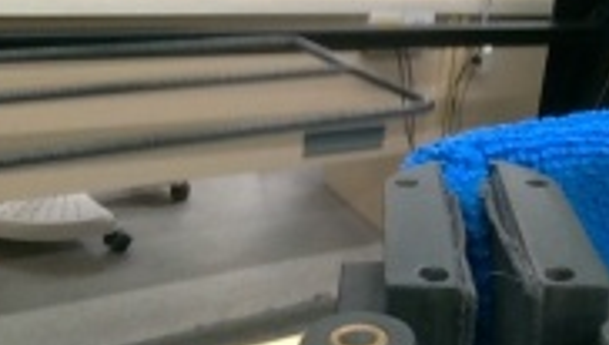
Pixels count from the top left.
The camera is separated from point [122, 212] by 2.10 meters.
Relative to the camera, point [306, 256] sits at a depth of 1.93 meters.
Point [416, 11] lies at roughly 1.63 meters from the camera.
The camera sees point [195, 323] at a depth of 1.63 meters.
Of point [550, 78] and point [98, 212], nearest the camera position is point [550, 78].
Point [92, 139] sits 1.46 meters from the camera.
